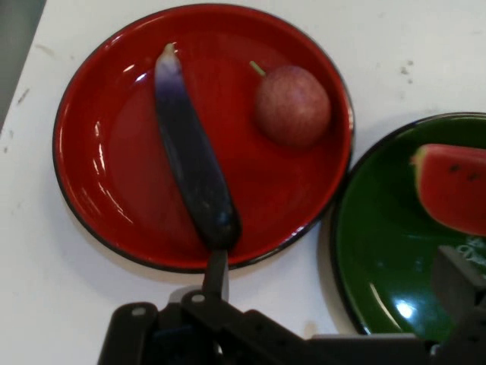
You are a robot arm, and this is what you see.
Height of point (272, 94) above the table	5.6 cm
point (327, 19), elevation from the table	0.0 cm
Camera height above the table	35.9 cm
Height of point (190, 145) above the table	4.2 cm
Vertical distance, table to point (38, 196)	0.0 cm
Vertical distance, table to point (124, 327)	24.2 cm
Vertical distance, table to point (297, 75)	5.8 cm
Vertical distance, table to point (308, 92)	5.7 cm
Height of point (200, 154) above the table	4.2 cm
